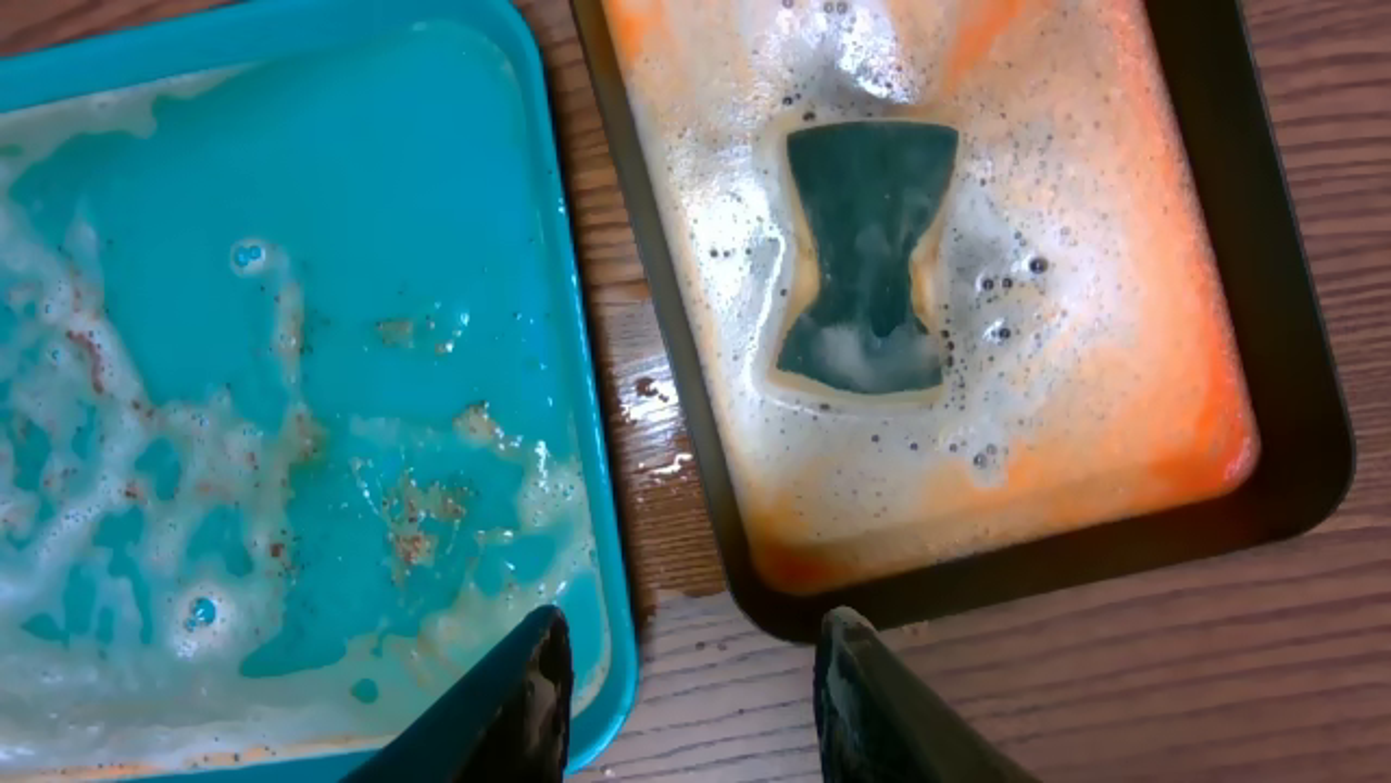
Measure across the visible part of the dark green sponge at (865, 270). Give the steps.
Real span ≈ 8.9 cm
Edges: (861, 392), (872, 123)
Span in pixels = √((872 - 861)² + (392 - 123)²) = 269 px
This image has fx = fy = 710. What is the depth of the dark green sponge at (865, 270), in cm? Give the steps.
Distance from the camera = focal length · real span / span in pixels = 710 · 8.9 / 269 = 23.5 cm
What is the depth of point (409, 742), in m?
0.060
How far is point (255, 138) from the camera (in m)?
0.275
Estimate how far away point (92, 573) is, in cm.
29.1
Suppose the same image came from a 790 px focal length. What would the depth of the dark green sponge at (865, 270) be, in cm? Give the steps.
Distance from the camera = focal length · real span / span in pixels = 790 · 8.9 / 269 = 26.1 cm
